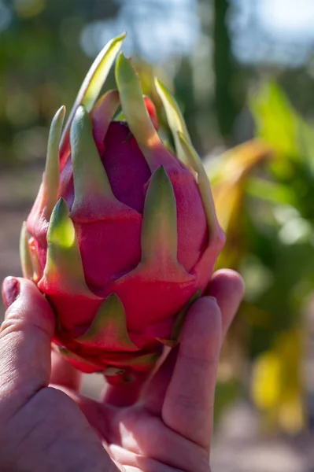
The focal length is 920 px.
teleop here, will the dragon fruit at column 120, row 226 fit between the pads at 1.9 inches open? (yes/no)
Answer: no
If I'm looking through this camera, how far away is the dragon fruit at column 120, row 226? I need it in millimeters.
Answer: 356 millimeters or so.
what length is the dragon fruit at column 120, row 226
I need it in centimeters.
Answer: Roughly 13.5 centimeters.
